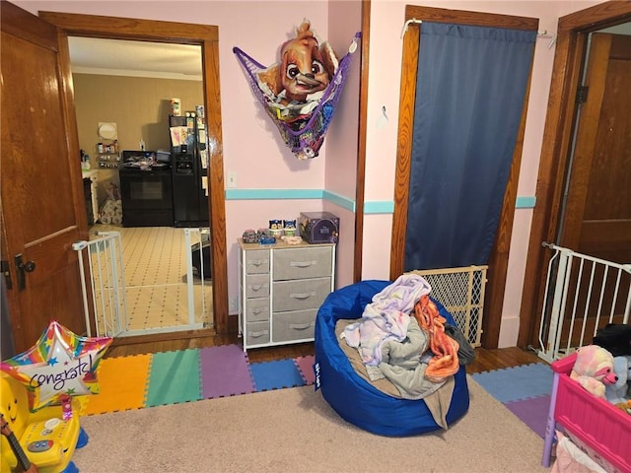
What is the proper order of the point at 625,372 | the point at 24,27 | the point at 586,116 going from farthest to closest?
the point at 586,116 → the point at 24,27 → the point at 625,372

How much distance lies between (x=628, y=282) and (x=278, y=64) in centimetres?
284

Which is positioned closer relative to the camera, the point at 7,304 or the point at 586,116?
the point at 7,304

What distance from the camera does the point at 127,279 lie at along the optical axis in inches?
167

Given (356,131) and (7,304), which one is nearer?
(7,304)

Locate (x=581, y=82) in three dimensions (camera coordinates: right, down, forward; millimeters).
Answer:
(1595, -926, 2561)

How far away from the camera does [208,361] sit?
2.74 meters

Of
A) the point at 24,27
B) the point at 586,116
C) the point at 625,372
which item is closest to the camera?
the point at 625,372

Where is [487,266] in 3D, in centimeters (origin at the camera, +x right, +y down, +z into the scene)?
(114, 20, 283)

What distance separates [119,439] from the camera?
2.01m

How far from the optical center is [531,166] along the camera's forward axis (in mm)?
2715

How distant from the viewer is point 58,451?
168 centimetres

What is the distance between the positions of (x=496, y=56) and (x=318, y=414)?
7.25ft

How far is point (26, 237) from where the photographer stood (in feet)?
6.95

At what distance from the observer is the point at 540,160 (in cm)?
272

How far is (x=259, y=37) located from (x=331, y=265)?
1.57m

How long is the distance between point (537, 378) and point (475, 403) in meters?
0.54

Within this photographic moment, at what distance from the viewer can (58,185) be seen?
247 centimetres

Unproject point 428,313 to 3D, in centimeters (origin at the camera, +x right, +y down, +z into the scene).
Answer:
(59, 40, 222)

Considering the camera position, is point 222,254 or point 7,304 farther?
point 222,254

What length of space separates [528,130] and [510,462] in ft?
6.18

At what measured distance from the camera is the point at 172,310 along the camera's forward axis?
3484 mm

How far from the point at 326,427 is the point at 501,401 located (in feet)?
3.23
